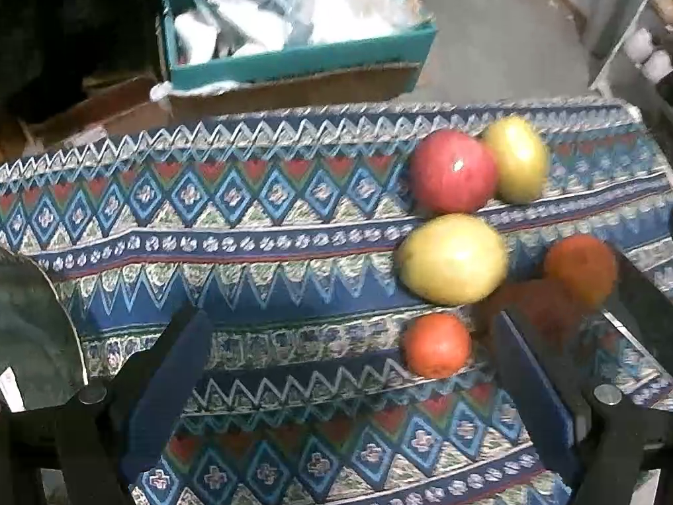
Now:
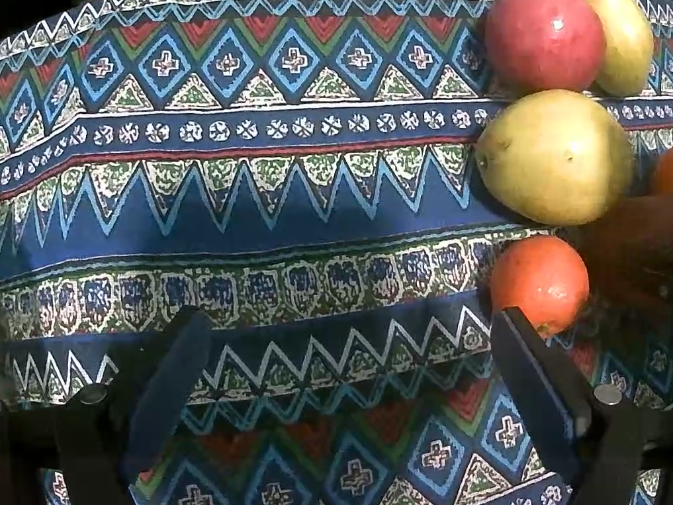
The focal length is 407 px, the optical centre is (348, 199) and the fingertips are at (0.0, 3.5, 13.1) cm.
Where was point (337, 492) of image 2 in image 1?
[305, 473]
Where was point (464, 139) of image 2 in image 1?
[393, 247]
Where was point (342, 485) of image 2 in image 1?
[308, 469]
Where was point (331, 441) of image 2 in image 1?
[302, 440]
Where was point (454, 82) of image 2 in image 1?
[389, 206]
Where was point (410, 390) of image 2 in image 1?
[352, 411]
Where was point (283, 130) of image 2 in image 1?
[271, 244]
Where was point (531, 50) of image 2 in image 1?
[436, 187]
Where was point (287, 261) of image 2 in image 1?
[274, 329]
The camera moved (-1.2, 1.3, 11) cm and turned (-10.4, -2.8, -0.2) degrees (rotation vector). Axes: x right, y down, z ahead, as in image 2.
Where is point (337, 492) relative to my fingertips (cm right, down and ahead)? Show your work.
In image 1: (305, 473)
Lens distortion: too large to triangulate
Depth ≈ 13.5 cm
Right of the camera ≈ -0.4 cm
Down from the camera ≈ 12.0 cm
Offset = (right, down, depth) - fingertips = (-0.4, 12.0, 13.5) - (0.0, 3.5, 13.1) = (-0.4, 8.5, 0.4) cm
If I closed now, would that point be between the fingertips? no
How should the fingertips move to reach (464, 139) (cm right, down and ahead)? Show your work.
In image 1: (393, 247)
Lens distortion: too large to triangulate
Depth ≈ 21.5 cm
Right of the camera ≈ 6.4 cm
Down from the camera ≈ -3.3 cm
Offset = (right, down, depth) - fingertips = (6.4, -3.3, 21.5) - (0.0, 3.5, 13.1) = (6.4, -6.8, 8.4) cm
If I closed now, would that point be between the fingertips? no
